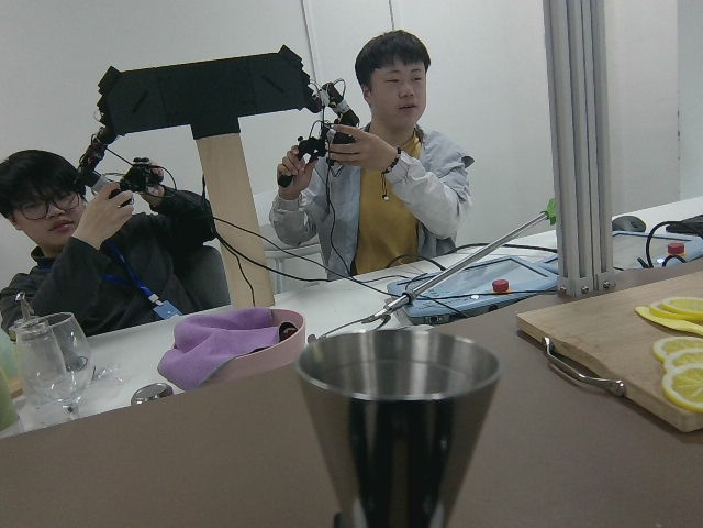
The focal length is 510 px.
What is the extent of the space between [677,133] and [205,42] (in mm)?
2093

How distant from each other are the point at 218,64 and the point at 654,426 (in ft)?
3.271

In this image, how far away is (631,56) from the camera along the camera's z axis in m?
2.330

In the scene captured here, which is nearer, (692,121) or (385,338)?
(385,338)

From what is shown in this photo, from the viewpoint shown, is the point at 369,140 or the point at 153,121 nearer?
the point at 153,121

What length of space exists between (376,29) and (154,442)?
7.775ft

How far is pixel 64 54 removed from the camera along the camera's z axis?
2086 millimetres

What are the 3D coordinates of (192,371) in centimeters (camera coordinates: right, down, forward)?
(-20.1, 13.2, 64.5)

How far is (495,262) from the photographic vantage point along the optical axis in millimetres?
1115

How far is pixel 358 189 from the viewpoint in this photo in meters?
1.424

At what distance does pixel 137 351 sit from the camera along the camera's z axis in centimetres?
101.3

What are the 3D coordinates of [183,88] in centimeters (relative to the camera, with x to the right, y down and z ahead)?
(-34.5, -36.6, 104.9)

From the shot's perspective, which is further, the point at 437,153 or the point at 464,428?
the point at 437,153

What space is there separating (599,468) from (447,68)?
252.3 centimetres

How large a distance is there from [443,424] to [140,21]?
96.93 inches

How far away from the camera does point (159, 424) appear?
50.5 cm

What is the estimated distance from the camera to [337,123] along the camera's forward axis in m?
1.207

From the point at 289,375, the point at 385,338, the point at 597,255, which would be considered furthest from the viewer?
the point at 597,255

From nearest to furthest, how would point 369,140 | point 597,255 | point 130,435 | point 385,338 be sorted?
point 385,338 → point 130,435 → point 597,255 → point 369,140

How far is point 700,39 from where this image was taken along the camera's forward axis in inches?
84.42

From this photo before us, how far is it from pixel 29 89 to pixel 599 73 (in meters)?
2.243

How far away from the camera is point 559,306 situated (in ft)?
1.923

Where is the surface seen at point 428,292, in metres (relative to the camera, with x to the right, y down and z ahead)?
(0.152, 0.050, 1.012)
